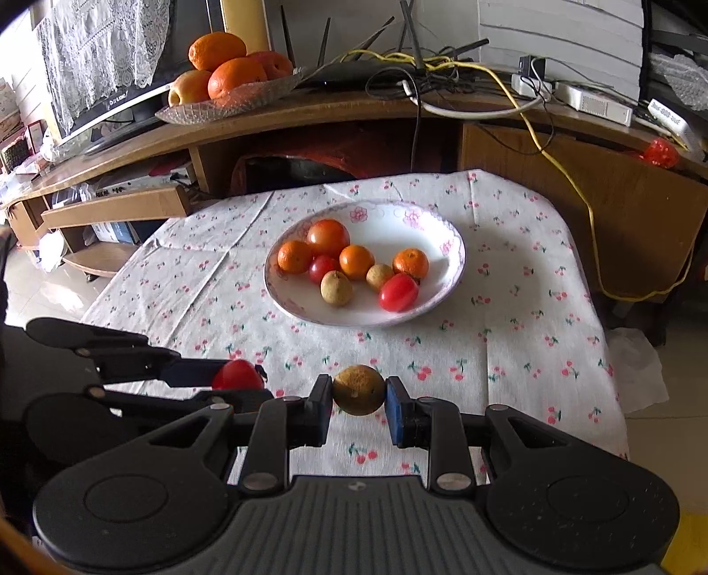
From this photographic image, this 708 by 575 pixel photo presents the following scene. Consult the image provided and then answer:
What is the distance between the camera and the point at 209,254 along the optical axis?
1.238 ft

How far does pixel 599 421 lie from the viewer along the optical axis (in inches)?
7.01

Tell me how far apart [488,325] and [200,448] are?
240 millimetres

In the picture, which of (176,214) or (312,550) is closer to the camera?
(312,550)

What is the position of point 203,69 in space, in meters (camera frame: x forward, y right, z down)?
(0.364, -0.233, -0.362)

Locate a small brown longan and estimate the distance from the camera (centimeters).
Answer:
(359,390), 13.4 centimeters

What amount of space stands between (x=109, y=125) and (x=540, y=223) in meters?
1.268

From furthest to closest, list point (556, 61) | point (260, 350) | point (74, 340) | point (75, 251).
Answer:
1. point (75, 251)
2. point (556, 61)
3. point (260, 350)
4. point (74, 340)

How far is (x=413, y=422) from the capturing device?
97mm

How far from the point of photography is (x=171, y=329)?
11.71 inches

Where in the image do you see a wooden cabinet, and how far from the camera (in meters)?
(546, 177), 0.351 meters

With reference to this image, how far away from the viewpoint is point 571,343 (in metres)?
0.227

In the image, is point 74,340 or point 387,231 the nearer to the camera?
point 74,340

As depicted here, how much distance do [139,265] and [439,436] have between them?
0.458 m

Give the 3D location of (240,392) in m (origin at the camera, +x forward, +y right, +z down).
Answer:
(0.172, -0.064, 0.047)

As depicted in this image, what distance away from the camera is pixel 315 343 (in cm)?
26.8

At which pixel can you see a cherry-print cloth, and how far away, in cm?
(509, 336), 24.4 cm

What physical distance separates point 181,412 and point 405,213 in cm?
28.7

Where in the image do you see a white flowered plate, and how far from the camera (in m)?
(443, 239), 0.302 m

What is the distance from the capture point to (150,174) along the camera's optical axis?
48.3 cm

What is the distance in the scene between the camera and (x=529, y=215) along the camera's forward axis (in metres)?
0.338
